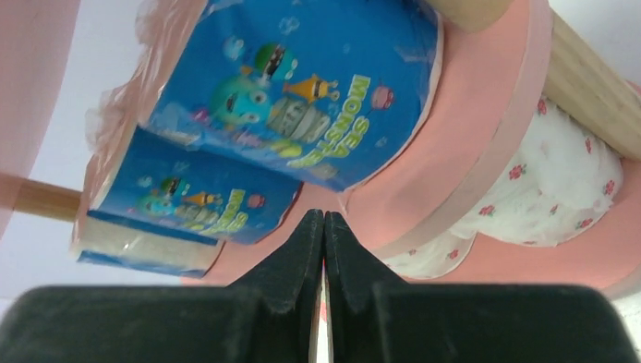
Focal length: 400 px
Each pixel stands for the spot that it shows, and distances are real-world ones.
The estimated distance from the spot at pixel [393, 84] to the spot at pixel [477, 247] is 21.1 cm.
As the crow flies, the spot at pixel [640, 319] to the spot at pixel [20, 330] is 31.7 cm.
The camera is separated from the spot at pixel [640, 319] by 24.4 cm.
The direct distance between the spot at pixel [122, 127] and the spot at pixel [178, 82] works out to 9.4 cm.
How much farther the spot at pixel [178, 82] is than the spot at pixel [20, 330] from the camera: 9.9 cm.
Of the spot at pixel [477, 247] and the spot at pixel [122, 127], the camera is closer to the spot at pixel [122, 127].
